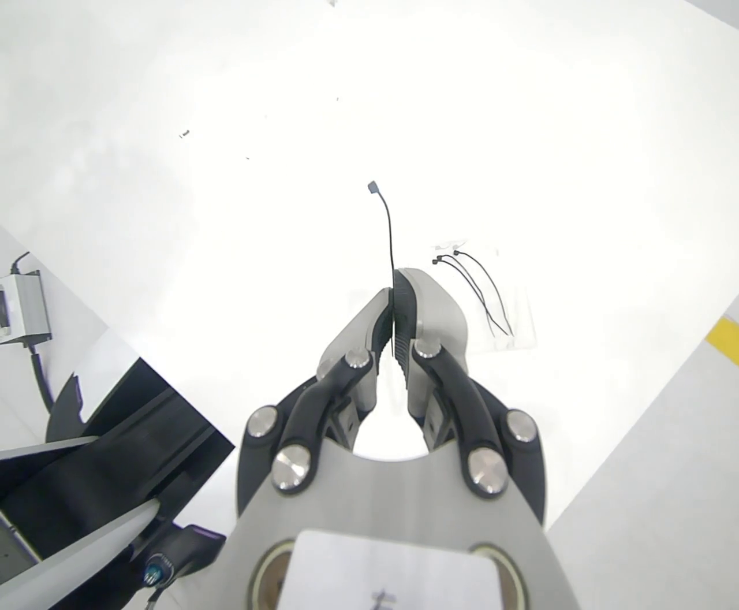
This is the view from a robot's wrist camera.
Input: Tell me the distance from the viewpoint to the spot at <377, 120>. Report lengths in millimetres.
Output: 258
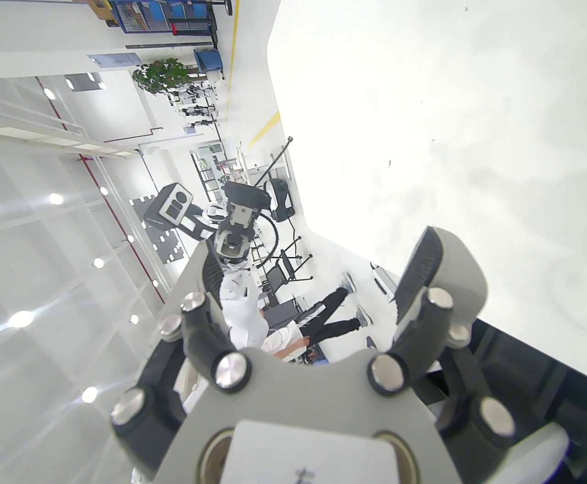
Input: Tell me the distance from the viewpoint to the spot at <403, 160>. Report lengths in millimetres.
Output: 295
